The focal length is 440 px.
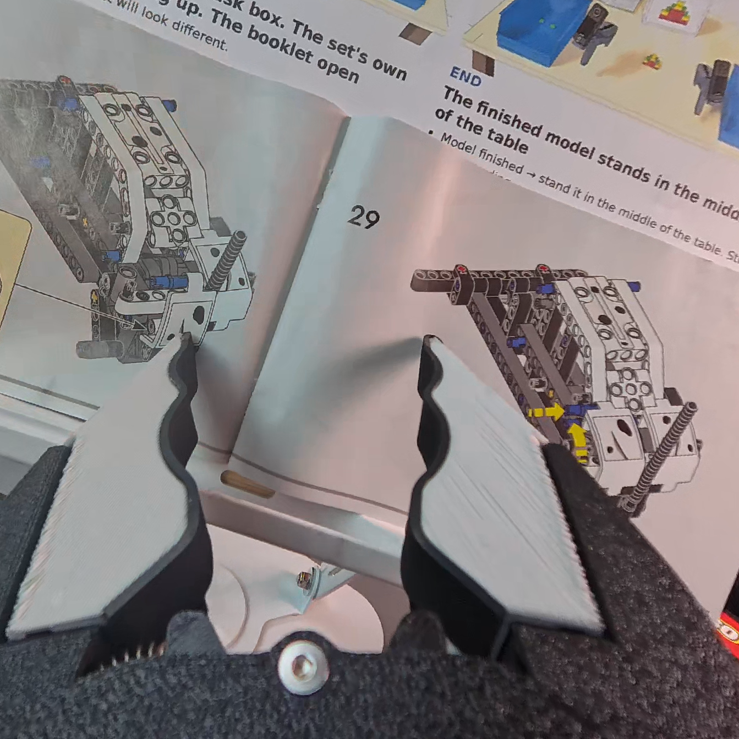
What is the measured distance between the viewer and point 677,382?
174 millimetres

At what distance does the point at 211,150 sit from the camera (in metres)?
0.137

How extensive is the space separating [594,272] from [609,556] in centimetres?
11.8

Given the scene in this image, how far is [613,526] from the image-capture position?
0.260 ft

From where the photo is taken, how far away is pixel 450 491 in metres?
0.082

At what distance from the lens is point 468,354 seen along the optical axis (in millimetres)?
157

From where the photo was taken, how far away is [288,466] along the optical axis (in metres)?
0.143

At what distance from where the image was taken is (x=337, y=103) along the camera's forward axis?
14.6 cm

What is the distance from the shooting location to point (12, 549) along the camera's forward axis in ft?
0.200

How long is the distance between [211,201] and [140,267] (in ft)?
0.103

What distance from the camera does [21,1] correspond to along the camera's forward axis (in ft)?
0.403

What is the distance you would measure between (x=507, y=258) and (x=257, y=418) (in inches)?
3.95

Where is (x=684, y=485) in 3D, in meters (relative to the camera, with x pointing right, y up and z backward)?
(0.110, -0.042, -0.175)

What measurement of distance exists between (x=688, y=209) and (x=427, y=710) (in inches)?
7.29

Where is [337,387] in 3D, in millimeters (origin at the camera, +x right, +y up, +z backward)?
(-12, -6, -146)

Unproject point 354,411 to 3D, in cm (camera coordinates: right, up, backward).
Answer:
(-0.6, -1.4, -14.8)
